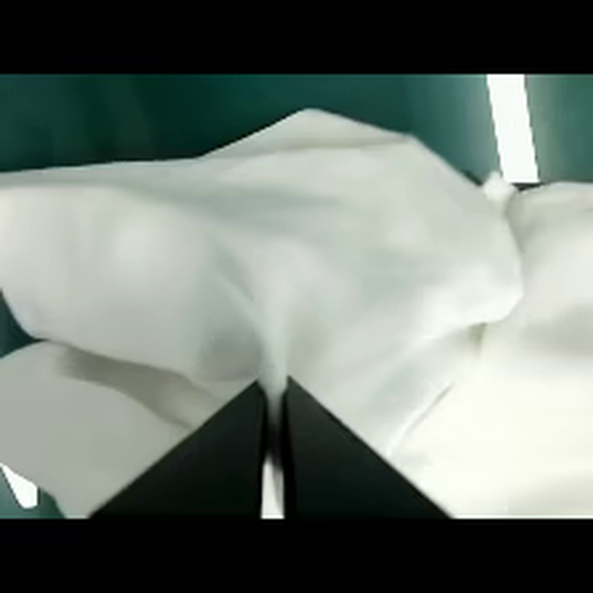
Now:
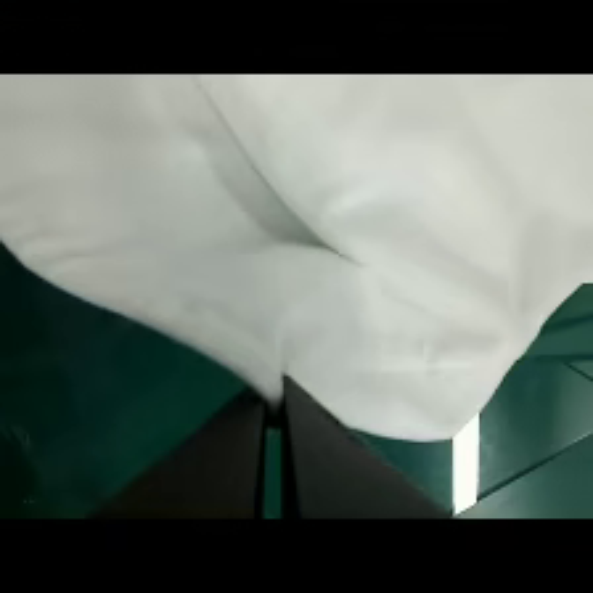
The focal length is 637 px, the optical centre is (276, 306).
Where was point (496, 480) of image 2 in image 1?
out of view
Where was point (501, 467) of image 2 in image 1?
out of view
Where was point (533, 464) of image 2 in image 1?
out of view
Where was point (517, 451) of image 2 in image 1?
out of view
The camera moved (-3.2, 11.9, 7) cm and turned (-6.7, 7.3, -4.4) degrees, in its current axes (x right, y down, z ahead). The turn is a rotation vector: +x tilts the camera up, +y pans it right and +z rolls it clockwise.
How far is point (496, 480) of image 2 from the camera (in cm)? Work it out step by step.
Match in image 1: out of view, so can't triangulate
Estimated depth ≈ 38.1 cm
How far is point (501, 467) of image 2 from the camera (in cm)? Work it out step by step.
Match in image 1: out of view, so can't triangulate
Estimated depth ≈ 38.1 cm
